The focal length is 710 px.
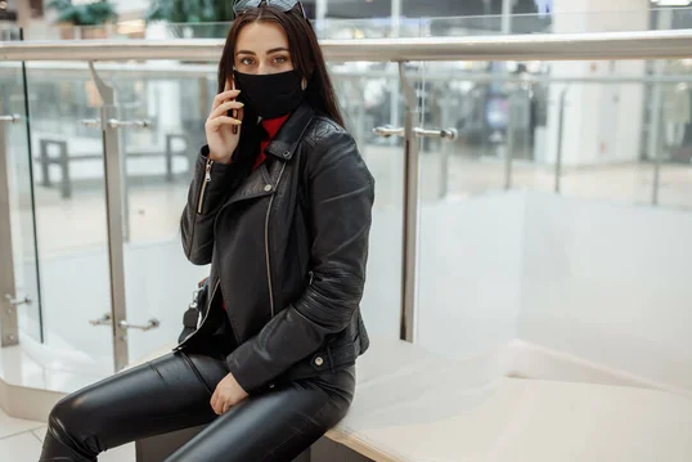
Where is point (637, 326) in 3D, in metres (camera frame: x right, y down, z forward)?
(1.65, 0.54, 3.98)

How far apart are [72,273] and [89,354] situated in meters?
1.30

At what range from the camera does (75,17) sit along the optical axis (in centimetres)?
1086

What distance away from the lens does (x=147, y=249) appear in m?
3.70

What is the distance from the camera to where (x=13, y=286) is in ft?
8.78

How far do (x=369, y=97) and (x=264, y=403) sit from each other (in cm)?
437

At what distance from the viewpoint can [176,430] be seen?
1471mm

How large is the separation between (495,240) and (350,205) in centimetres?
435

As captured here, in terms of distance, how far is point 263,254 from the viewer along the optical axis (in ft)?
4.38

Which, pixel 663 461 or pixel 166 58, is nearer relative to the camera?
pixel 663 461

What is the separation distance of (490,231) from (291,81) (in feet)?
15.1

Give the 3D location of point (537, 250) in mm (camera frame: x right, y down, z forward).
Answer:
(1338, 135, 4939)

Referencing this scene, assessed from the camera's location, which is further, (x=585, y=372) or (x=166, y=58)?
(x=585, y=372)

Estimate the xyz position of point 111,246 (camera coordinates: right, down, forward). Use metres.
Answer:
(-0.76, 0.05, 2.31)

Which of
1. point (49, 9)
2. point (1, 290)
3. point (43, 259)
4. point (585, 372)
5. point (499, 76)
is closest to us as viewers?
point (1, 290)

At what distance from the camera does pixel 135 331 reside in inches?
120

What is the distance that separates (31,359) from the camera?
2509 millimetres

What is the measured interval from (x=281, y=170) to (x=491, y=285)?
342 cm

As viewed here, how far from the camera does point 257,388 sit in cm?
132

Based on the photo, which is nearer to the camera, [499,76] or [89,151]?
[89,151]

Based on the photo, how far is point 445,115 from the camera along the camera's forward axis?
6.39 metres

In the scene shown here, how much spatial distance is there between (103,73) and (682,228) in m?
3.78

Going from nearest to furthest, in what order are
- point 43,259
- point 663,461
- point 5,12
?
point 663,461 < point 43,259 < point 5,12
